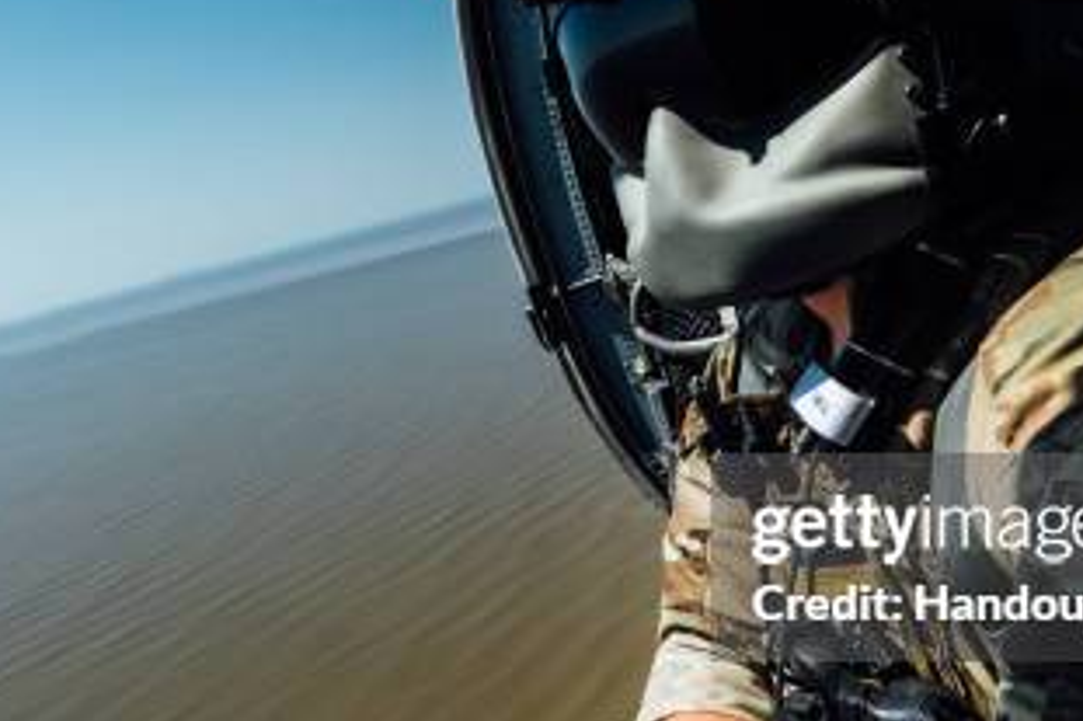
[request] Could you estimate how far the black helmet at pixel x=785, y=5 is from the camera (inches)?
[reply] That's 24.6 in.
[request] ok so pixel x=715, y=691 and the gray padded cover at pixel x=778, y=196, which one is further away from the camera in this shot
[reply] Pixel x=715, y=691, it's more distant.
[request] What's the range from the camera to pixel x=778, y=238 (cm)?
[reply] 57.5 cm from the camera.
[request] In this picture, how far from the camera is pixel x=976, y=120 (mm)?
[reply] Estimated at 547 mm.
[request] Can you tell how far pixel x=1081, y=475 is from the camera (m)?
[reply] Pixel x=1081, y=475 sits about 0.419 m away.
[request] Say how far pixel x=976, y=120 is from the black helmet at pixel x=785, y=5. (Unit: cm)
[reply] approx 13.1 cm
